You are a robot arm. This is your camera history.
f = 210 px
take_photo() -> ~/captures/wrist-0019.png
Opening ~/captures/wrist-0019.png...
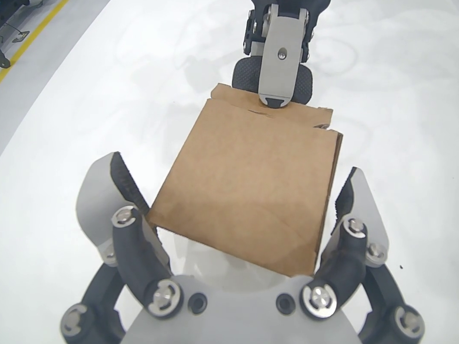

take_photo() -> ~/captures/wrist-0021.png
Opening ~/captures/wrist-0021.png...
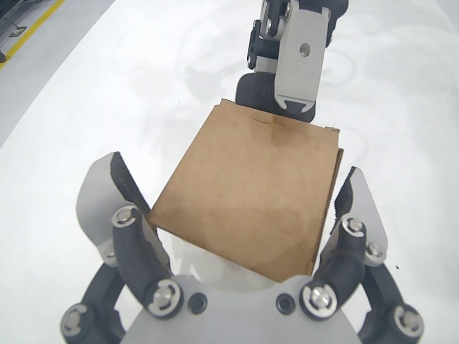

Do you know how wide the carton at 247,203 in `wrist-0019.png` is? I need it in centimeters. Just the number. 8.6
